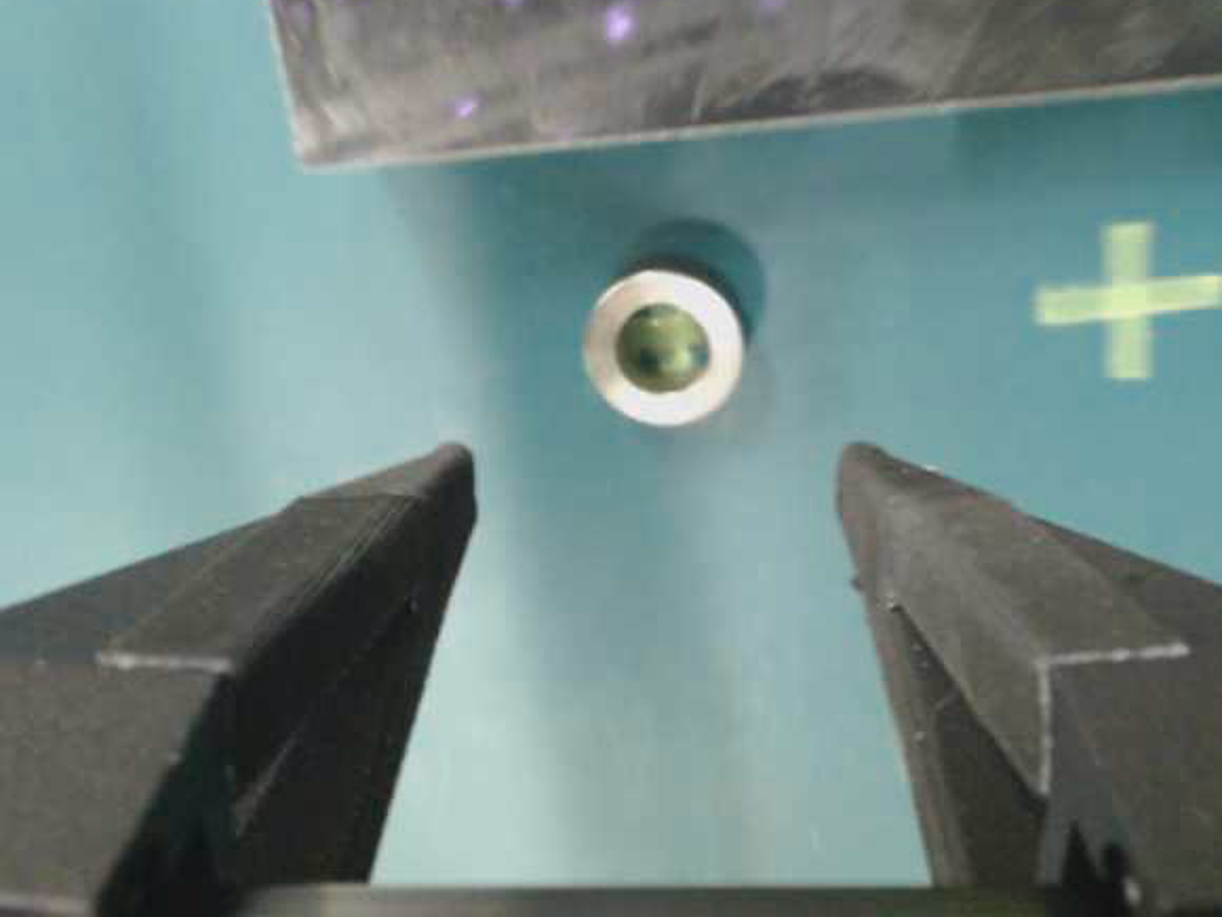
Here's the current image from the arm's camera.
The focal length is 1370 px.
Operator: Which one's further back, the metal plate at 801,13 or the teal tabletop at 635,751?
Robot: The teal tabletop is farther.
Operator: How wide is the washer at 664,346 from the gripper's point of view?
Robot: About 24 millimetres, judging by the image.
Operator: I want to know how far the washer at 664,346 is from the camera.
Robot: The camera is 220 millimetres from the washer at 664,346.
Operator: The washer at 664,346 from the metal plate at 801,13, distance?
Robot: I'd say 62 millimetres.
